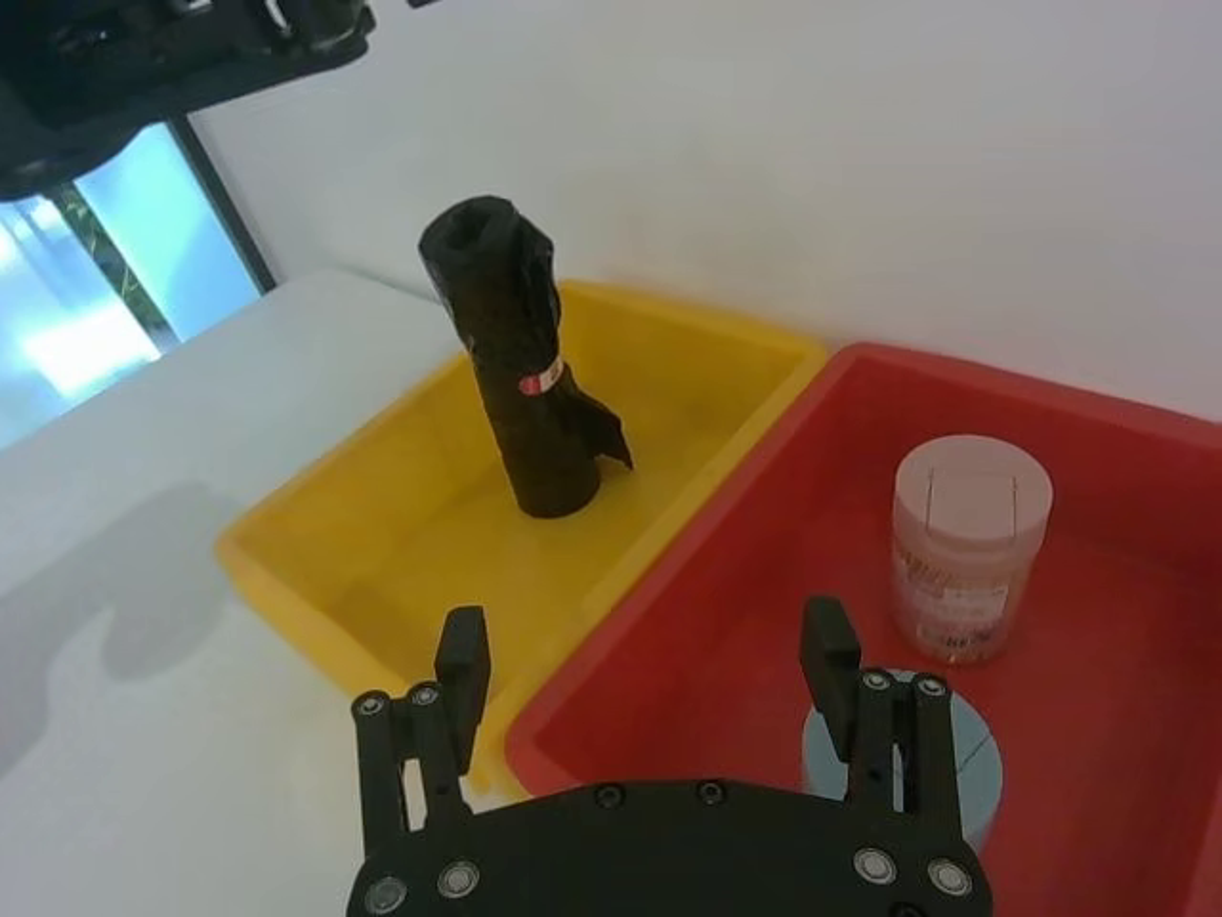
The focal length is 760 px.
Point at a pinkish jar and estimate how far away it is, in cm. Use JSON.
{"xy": [969, 543], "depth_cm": 24.2}
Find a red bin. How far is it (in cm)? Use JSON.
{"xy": [650, 660], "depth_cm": 27.3}
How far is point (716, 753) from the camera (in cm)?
28.6
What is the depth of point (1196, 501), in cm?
27.6
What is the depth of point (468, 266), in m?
0.28
